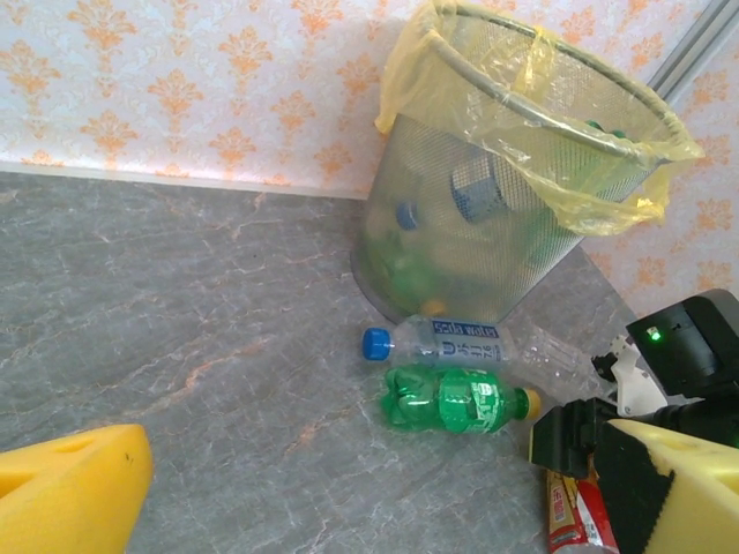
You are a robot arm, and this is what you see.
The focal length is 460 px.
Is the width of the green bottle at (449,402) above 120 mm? No.
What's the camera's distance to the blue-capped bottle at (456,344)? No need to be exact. Approx. 453 mm.
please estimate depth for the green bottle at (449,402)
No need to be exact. Approx. 407 mm.
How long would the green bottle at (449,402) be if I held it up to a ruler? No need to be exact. Approx. 158 mm.
